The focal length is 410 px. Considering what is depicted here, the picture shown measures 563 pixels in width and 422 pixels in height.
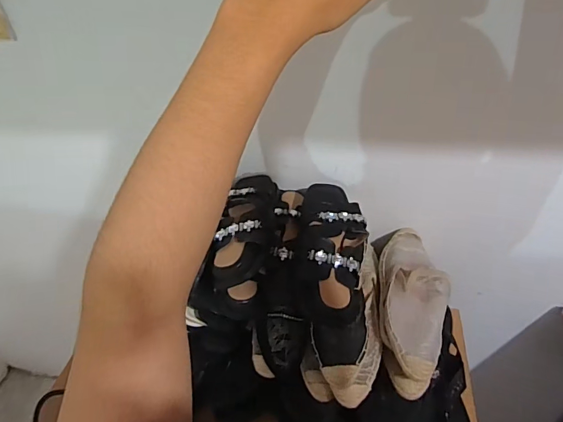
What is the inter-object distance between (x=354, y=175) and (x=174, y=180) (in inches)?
22.00

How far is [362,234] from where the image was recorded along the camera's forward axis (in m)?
0.693

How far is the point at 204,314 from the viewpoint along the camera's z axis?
2.248 ft

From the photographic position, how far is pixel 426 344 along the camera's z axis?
0.599 meters

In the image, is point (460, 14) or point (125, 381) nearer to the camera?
point (125, 381)

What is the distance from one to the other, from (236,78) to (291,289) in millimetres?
473

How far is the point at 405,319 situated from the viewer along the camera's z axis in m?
0.626

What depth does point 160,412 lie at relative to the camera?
252 mm

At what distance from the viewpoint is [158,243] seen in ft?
0.820

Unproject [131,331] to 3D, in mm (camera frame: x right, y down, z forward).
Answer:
(-93, 75, 256)

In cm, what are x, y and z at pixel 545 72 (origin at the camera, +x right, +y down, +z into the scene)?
(37.2, -19.6, 58.5)

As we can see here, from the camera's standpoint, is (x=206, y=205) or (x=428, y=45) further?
(x=428, y=45)

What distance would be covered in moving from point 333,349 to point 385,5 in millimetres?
488

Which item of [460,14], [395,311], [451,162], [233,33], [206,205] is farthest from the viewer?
[451,162]

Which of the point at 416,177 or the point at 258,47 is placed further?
the point at 416,177

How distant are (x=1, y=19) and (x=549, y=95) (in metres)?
0.865

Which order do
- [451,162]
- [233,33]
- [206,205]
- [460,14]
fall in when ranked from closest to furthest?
[233,33]
[206,205]
[460,14]
[451,162]

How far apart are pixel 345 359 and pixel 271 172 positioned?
35.5 cm

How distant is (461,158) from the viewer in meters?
0.709

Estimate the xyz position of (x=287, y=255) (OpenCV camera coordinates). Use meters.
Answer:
(0.010, 0.071, 0.661)

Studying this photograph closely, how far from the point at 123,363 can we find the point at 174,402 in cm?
4.2

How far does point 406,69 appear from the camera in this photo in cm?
62.9

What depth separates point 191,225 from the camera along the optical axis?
0.254 m
